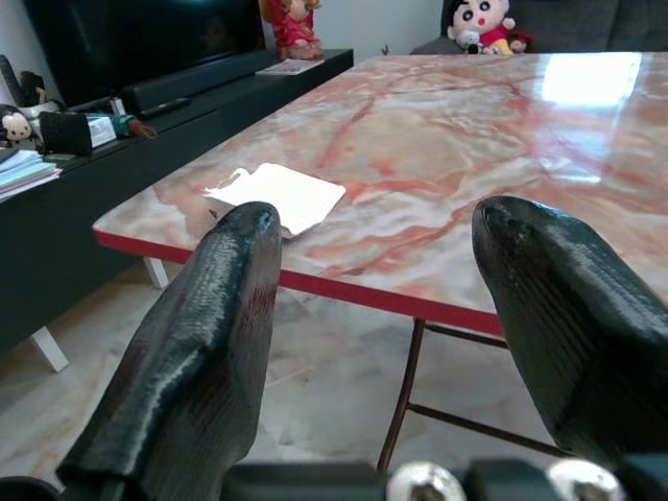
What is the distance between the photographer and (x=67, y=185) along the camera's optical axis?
1000 millimetres

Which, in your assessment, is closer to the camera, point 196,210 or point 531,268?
point 531,268

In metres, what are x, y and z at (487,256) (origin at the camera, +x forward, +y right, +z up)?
(0.090, 0.033, -0.002)

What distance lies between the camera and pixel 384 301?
287 millimetres

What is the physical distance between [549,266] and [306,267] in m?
0.253

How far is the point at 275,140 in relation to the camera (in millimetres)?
561

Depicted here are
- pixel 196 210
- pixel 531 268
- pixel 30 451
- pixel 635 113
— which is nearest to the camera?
pixel 531 268

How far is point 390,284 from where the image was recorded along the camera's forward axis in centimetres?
28.8

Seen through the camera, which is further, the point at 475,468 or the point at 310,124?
the point at 310,124

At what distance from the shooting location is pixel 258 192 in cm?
37.2

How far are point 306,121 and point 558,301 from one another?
59.3 centimetres

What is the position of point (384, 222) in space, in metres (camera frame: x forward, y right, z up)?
(0.357, 0.044, 0.019)

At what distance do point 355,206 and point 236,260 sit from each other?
1.063 ft

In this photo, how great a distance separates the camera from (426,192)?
397 mm

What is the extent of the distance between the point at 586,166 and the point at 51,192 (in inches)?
41.35

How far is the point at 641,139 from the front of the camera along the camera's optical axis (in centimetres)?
46.5

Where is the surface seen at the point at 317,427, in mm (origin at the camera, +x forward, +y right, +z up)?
(984, -33, -422)

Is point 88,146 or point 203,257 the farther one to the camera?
point 88,146

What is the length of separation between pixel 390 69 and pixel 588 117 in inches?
17.56

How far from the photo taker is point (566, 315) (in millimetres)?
63

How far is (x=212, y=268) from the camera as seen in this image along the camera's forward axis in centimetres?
6.6

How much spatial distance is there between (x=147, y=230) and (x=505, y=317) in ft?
1.181

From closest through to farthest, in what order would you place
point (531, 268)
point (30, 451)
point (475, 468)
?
point (475, 468), point (531, 268), point (30, 451)
